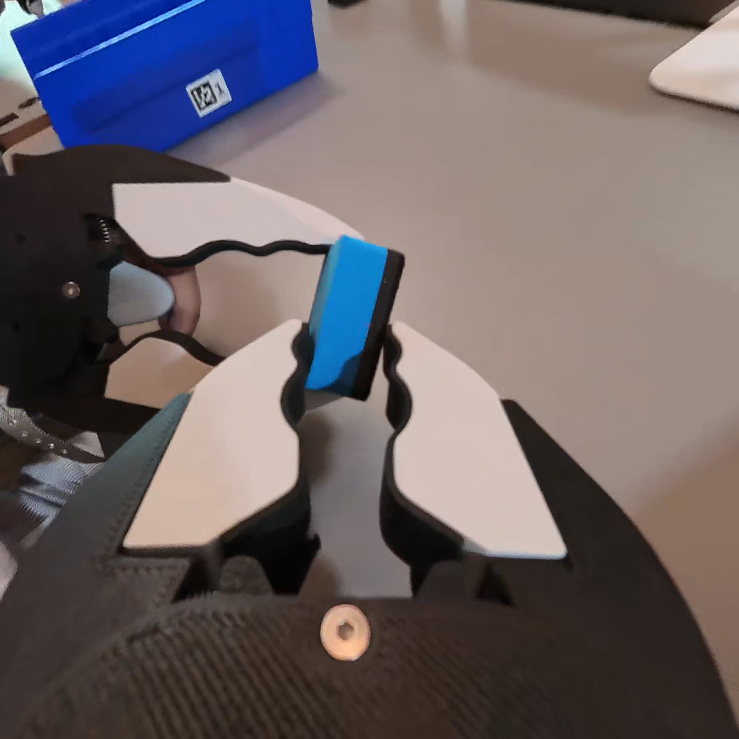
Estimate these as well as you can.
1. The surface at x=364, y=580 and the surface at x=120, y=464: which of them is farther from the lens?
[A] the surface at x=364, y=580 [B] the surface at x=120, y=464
[A] the surface at x=364, y=580
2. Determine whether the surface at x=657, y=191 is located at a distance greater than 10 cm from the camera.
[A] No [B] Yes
[B] Yes
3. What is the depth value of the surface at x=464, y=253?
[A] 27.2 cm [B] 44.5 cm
[A] 27.2 cm
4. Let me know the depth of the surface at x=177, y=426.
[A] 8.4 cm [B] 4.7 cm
[A] 8.4 cm
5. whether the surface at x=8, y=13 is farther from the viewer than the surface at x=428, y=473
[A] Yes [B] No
[A] Yes
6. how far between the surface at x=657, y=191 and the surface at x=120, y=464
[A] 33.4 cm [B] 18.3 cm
[A] 33.4 cm
